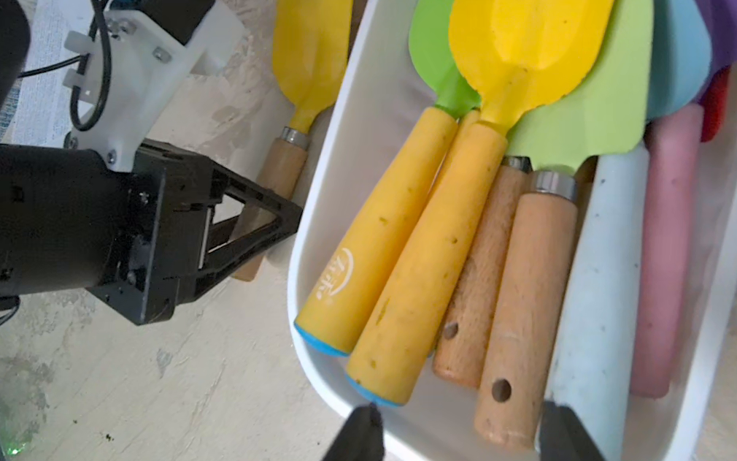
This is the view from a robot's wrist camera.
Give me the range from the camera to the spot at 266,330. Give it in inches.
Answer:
Roughly 13.1 in from the viewpoint.
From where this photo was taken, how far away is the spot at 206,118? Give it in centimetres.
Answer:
About 39.3 cm from the camera.
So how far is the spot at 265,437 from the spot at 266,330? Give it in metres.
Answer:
The distance is about 0.056 m.
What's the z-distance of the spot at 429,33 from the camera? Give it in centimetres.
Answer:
Around 22.9 cm.
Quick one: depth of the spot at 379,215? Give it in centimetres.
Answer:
20.8 cm, roughly.
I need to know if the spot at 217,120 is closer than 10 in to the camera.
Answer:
no
